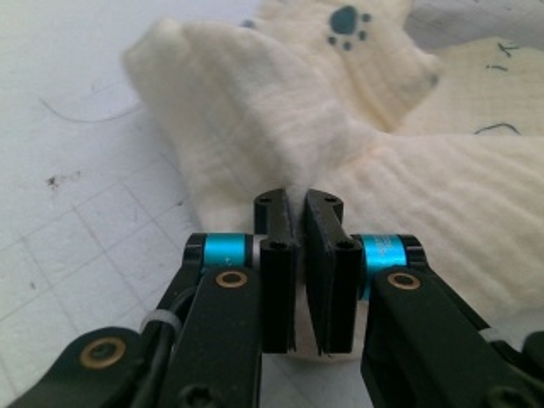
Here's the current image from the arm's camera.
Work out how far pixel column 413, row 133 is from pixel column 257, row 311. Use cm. Estimated: 13.5 centimeters.
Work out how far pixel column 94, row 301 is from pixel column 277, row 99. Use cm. Estimated: 9.1 centimeters.
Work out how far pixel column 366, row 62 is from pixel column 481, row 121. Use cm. Estimated: 6.1 centimeters.
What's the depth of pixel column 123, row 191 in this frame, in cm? Maybe 14.1 centimeters.
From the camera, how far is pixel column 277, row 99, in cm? I'd say 13.0 centimeters.
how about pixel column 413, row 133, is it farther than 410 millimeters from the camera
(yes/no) No
